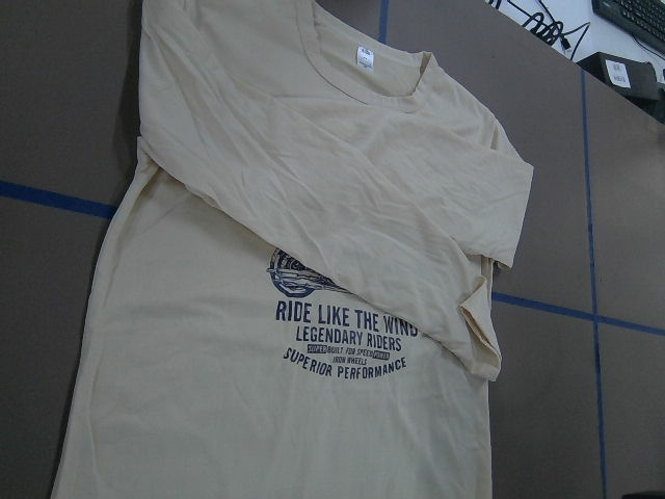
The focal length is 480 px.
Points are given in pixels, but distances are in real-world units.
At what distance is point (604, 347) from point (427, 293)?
13.57 inches

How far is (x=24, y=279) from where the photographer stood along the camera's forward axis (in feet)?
1.009

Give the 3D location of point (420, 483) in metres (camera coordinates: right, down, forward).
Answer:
(0.082, 0.217, 0.453)

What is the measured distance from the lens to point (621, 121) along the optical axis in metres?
0.823

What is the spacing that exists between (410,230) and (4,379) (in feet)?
1.192

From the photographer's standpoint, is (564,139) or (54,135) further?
(564,139)

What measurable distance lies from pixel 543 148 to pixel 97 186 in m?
0.575

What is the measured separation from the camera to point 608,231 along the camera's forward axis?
73.4 cm

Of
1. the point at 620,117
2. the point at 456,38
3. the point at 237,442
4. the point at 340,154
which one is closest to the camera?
the point at 237,442

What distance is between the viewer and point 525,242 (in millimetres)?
613

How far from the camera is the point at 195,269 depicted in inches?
14.57

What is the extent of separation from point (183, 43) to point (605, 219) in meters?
0.646

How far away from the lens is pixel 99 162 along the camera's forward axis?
0.345 metres

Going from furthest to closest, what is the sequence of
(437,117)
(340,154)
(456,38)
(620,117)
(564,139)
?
(620,117)
(564,139)
(456,38)
(437,117)
(340,154)

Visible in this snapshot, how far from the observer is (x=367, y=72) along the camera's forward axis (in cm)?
50.6

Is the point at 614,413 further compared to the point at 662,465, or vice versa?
the point at 662,465

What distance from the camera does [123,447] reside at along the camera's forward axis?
0.322 metres

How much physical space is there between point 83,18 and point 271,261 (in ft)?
0.755

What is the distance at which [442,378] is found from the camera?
49.0 centimetres

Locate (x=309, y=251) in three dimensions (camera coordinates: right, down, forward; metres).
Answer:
(-0.021, -0.001, 0.422)

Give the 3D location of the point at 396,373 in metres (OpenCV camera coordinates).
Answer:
(0.060, 0.115, 0.460)

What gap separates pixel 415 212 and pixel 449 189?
6.4 cm
